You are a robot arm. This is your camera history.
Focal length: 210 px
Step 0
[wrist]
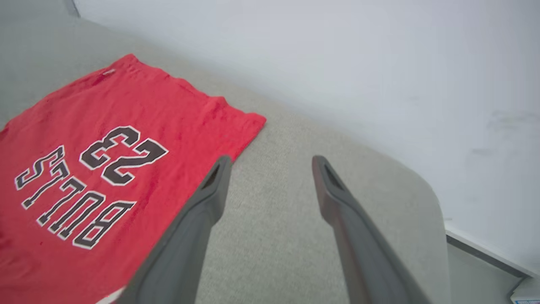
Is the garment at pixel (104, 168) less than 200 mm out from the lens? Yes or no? No.
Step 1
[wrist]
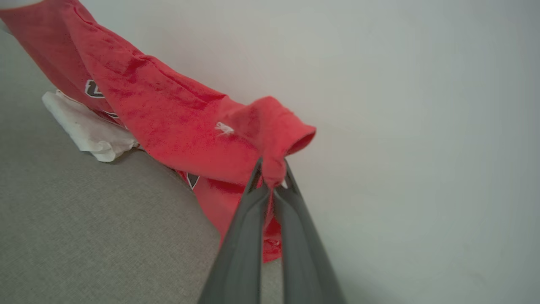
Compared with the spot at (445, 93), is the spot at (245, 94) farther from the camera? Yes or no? Yes.
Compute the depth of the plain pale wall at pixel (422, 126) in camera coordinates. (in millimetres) 212
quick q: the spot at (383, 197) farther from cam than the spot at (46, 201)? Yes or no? Yes.
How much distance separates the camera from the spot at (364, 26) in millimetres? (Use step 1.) 194
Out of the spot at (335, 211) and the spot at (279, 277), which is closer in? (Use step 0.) spot at (335, 211)
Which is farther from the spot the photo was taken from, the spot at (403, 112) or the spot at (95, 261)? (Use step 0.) spot at (403, 112)
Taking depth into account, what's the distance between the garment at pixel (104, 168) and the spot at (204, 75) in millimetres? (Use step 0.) 295
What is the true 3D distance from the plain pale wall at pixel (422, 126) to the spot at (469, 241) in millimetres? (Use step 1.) 170
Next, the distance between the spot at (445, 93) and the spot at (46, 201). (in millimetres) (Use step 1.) 417
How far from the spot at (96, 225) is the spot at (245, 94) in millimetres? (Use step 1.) 233
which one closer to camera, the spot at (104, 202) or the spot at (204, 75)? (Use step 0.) spot at (104, 202)
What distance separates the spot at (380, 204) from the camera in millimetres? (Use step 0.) 338
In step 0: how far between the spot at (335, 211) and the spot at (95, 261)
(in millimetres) 270
